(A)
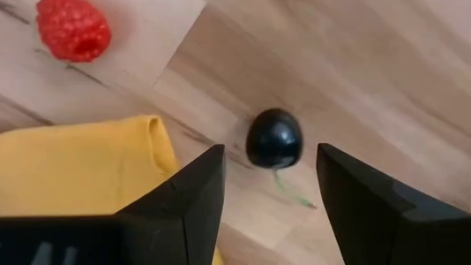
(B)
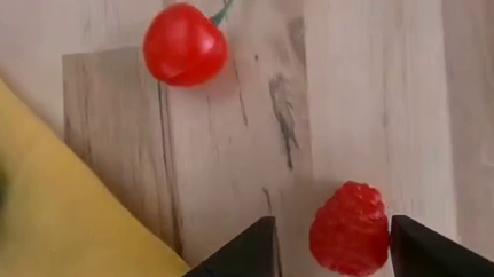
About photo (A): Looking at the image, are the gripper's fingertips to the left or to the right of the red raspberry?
right
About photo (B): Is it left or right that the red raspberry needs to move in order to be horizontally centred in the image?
left
